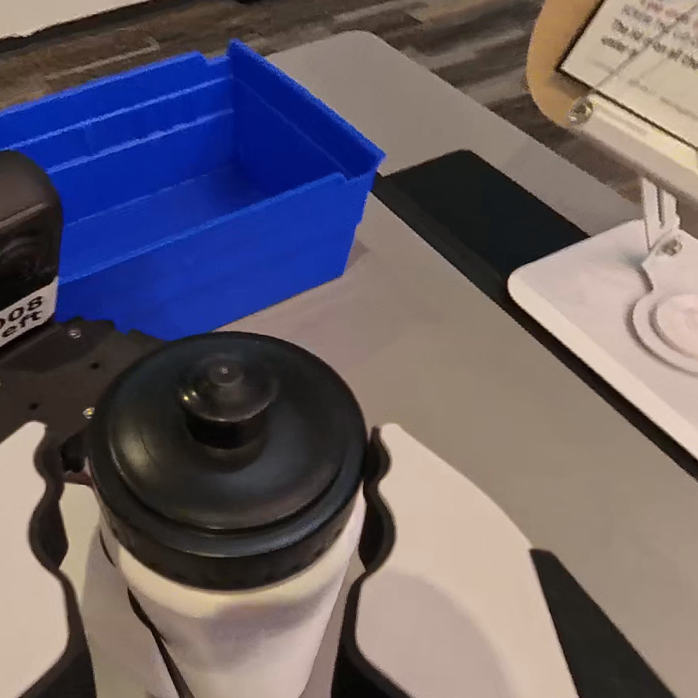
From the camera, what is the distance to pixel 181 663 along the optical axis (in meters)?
0.172

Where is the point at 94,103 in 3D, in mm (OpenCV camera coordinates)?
(-209, -197, 469)

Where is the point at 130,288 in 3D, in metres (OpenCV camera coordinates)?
(-0.137, -0.038, 0.346)

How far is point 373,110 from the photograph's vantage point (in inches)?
26.60

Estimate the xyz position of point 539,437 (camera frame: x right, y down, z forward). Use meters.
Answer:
(0.119, 0.062, 0.403)

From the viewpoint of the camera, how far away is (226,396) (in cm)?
11.3

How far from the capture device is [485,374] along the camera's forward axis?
43.6cm

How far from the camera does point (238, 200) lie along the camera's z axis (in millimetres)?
546

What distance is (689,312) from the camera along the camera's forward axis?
0.480 meters

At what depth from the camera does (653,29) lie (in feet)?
1.235

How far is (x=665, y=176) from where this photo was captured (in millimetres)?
355

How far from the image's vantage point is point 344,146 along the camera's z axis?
0.445 metres
